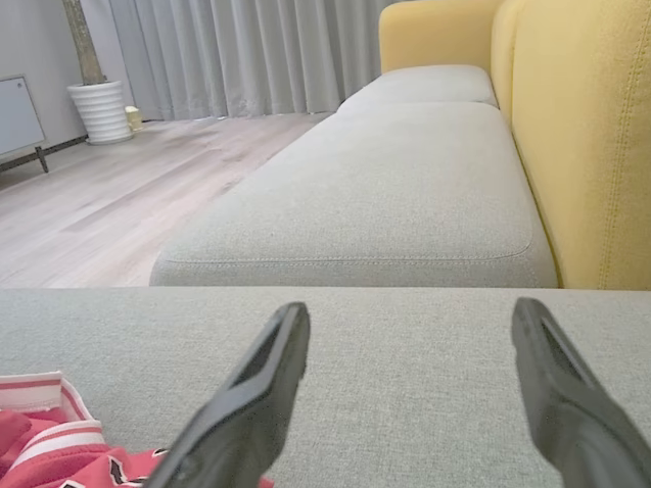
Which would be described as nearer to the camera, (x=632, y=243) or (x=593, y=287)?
(x=632, y=243)

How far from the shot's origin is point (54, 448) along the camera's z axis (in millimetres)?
254

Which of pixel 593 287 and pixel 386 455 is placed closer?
pixel 386 455

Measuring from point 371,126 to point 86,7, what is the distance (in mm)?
3311

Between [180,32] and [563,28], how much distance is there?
374.9cm

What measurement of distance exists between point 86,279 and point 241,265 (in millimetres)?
1042

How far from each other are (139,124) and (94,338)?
3730 millimetres

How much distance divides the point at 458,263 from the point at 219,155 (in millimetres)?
2439

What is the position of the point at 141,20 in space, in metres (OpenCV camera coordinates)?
(-1.324, -1.628, 4.006)

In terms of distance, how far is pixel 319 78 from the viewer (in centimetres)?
384.3

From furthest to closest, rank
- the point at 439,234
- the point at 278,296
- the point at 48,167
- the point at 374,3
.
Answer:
the point at 374,3, the point at 48,167, the point at 439,234, the point at 278,296

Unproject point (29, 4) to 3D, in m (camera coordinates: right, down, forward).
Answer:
(-1.735, -1.413, 3.304)

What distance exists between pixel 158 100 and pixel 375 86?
2599 mm

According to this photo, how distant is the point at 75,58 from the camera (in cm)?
362.5

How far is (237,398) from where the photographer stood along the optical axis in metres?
0.09

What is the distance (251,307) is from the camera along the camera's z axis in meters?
0.48

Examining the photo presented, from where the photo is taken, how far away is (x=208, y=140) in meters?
3.31

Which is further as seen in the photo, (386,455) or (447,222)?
(447,222)

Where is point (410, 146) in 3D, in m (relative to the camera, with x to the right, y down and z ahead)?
(0.169, -0.193, 0.997)

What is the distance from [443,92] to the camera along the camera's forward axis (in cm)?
180.0

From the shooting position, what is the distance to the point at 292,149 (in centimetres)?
116.3

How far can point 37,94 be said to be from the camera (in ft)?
10.94

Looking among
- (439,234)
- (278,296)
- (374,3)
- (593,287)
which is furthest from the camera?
(374,3)
